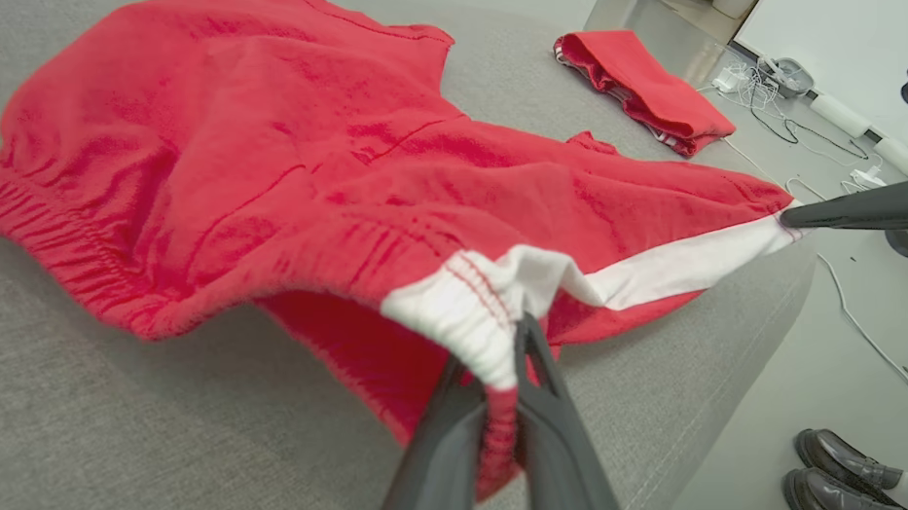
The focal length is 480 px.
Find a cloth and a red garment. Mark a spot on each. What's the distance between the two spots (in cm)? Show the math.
Cloth: at (607, 54), depth ≈ 47.6 cm
Red garment: at (239, 162), depth ≈ 17.3 cm
Gap in the image plane ≈ 28.7 cm
Depth gap = 47.6 - 17.3 = 30.3 cm
Straight-line distance = √(gap in the image plane² + depth gap²) = √(28.7² + 30.3²) = 41.7 cm
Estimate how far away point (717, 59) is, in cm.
312.1
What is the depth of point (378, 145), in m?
0.244
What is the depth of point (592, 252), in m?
0.234
